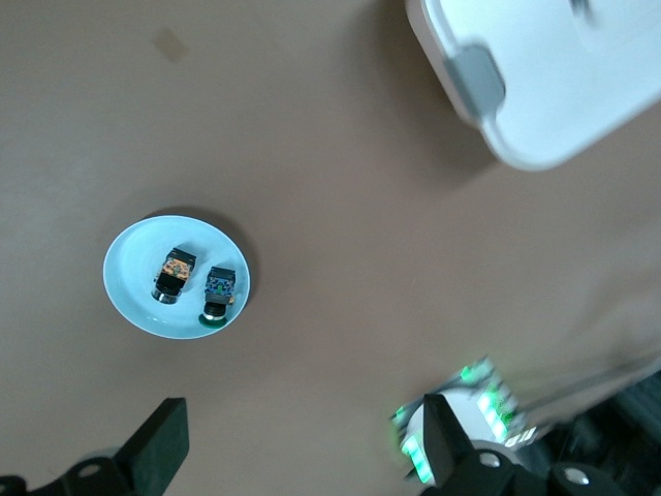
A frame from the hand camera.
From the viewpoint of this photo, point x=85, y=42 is 0.42 meters away.
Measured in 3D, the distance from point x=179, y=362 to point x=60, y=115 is 0.36 meters.
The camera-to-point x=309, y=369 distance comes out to 0.64 meters.
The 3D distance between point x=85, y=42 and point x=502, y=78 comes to 0.42 meters.
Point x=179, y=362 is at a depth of 0.60 meters.
